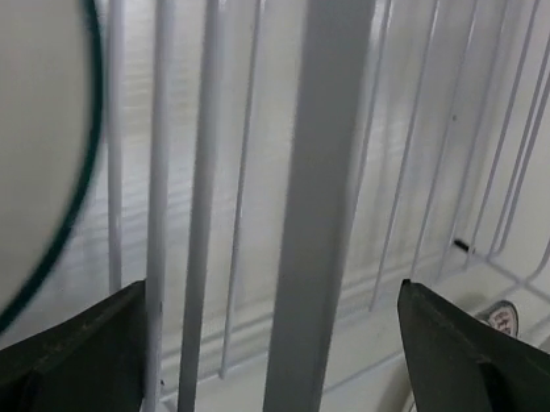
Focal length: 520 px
Estimate the distance between the camera and point 437,257. Roughly is fine.

Maybe 0.33m.

Quick sanity check: point 17,148 more than 0.2m out from the camera?

no

Quick one: depth of point 528,112? Roughly is fine.

0.35m or so.

Does point 75,317 fall at a range of less than 0.08m from the camera?

no

Checking: how far is point 340,188 from my camera right now? Roughly is fine.

Looks like 0.08m.

Depth-wise, how much farther is point 487,259 than point 149,200? Roughly is fine.

Looks like 0.21m.

